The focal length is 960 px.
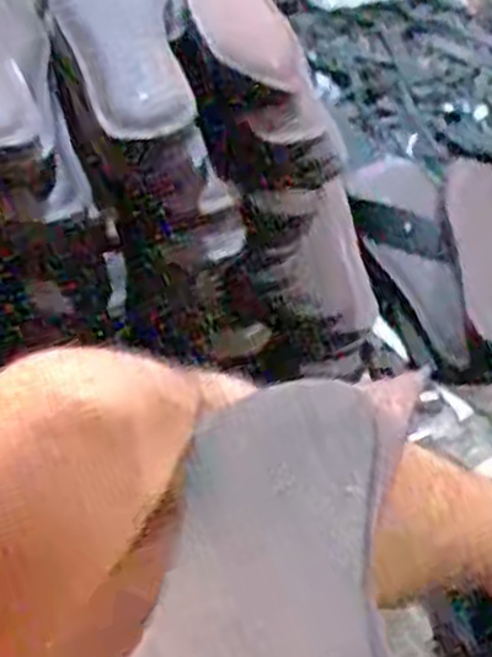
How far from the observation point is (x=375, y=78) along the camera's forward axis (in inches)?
41.66

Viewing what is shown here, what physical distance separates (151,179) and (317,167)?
0.122m

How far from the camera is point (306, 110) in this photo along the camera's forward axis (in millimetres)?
678

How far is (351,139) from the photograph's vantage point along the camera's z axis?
1018mm

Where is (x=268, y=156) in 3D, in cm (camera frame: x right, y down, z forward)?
(1.7, -12.2, 67.5)

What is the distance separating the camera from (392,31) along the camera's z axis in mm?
1148

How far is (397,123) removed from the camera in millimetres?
1011

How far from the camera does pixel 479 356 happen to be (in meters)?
0.818

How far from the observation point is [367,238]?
2.894 feet

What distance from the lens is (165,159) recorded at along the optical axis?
0.649m

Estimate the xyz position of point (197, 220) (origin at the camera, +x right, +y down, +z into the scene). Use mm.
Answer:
(-34, -78, 694)

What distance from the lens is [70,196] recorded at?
647 millimetres

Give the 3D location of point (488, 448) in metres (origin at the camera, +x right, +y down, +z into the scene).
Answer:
(0.197, 0.096, 0.762)
